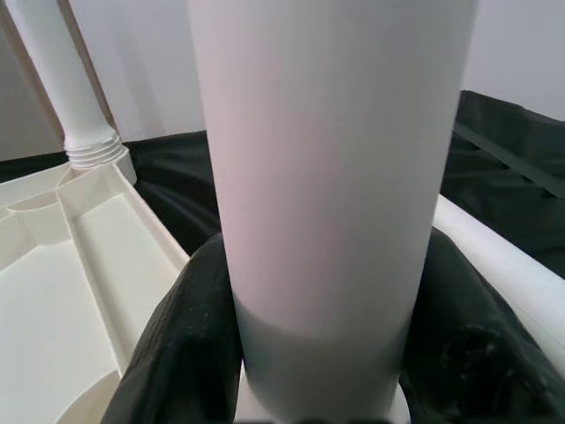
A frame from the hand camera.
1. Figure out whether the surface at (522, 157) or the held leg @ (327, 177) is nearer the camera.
Of the held leg @ (327, 177) and the surface at (522, 157), the lower depth value goes to the held leg @ (327, 177).
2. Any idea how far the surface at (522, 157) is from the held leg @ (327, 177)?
The 3D distance between the surface at (522, 157) and the held leg @ (327, 177) comes to 371 mm.
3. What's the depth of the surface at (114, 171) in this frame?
From where the picture was taken, the surface at (114, 171) is about 346 mm away.
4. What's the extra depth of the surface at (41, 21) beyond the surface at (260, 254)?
The extra depth of the surface at (41, 21) over the surface at (260, 254) is 252 mm.
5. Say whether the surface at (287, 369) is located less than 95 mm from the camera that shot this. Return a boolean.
true
